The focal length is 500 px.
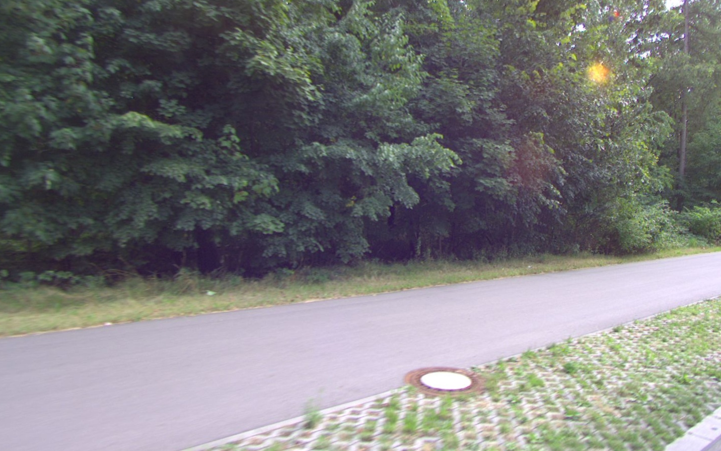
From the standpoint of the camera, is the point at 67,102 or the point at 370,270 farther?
the point at 370,270

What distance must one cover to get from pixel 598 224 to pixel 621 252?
127 centimetres

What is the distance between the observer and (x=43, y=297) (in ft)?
25.3

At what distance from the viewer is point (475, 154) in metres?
12.7

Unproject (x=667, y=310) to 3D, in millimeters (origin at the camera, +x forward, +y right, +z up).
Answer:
(7581, 4812, -1283)

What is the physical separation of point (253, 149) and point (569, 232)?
11.6 m

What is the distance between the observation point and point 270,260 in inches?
403

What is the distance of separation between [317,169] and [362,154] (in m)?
0.99

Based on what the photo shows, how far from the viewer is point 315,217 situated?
10306 millimetres

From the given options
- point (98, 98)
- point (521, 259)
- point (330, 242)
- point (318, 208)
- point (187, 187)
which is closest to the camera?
point (98, 98)

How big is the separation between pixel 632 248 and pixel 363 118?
35.4 ft

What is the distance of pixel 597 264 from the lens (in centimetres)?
1402

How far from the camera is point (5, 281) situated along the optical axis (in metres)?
8.15

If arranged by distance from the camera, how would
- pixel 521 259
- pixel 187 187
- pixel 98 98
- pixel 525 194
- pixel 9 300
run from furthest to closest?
pixel 525 194
pixel 521 259
pixel 187 187
pixel 98 98
pixel 9 300

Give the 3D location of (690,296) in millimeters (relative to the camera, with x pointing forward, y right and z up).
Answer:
(9014, 6175, -1273)

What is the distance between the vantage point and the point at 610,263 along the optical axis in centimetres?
1425

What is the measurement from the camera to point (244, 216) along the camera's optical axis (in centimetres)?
971

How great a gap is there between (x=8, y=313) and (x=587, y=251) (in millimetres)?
15104

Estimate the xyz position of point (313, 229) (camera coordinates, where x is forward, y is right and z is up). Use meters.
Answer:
(10.66, -0.98, -0.08)

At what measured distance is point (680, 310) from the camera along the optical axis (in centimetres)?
766

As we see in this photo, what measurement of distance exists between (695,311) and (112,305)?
8.74 metres

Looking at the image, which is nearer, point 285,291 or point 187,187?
point 285,291

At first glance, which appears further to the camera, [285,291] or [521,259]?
[521,259]
